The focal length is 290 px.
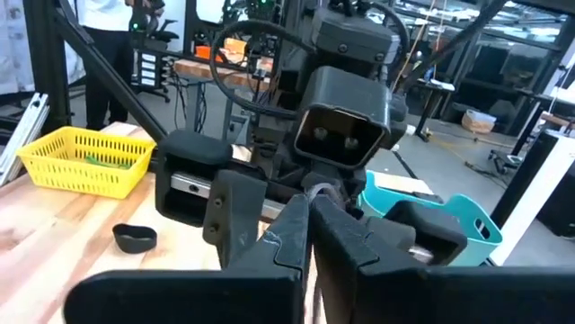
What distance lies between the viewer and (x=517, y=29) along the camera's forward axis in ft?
12.74

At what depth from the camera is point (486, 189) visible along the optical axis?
3.05 meters

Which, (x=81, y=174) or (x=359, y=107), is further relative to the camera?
(x=81, y=174)

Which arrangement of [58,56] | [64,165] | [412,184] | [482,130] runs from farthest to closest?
[482,130], [412,184], [58,56], [64,165]

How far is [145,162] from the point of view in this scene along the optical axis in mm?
484

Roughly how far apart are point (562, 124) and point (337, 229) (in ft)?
12.66

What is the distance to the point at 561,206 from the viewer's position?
2.44m

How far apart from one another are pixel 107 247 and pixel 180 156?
0.27m

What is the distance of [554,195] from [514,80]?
7.521ft

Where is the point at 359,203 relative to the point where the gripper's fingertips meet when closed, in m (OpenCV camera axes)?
(0.103, 0.050, 0.343)

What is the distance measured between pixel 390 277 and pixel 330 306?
3.9 cm

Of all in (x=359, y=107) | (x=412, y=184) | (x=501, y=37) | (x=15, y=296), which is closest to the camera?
(x=359, y=107)

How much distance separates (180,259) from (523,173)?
1718 mm

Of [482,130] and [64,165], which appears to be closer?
[64,165]

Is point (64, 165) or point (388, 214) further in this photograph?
point (64, 165)

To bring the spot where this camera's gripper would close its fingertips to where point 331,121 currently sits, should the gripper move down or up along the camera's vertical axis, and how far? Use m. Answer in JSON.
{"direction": "up", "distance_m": 0.039}

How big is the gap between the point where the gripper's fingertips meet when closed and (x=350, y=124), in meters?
0.06

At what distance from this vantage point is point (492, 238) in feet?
1.40

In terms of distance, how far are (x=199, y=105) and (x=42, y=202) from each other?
1252 mm

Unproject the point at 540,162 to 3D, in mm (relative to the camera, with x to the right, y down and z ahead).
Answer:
(1203, 14, 1365)

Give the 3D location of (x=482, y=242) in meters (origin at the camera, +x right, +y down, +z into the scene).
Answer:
(0.266, 0.112, 0.393)

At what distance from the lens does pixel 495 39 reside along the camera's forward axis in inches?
158.16

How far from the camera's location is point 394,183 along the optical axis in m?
0.69

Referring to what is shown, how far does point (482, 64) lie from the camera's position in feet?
13.63

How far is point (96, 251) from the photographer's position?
34.3cm

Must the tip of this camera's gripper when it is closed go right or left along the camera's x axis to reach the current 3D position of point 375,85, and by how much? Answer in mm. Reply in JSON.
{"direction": "right", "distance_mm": 40}

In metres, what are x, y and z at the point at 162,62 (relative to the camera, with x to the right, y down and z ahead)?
(-0.665, -0.519, 1.558)
